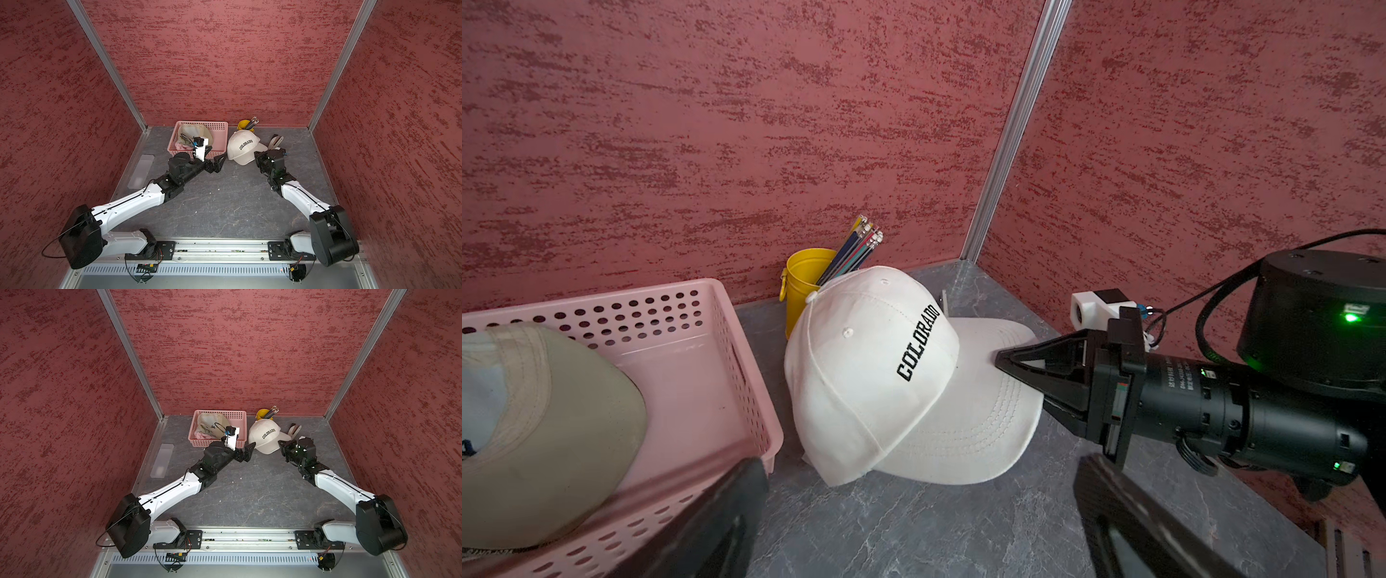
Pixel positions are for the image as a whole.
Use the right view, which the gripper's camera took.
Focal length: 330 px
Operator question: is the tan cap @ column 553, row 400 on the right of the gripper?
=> no
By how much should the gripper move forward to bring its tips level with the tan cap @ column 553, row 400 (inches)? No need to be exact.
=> 6 inches
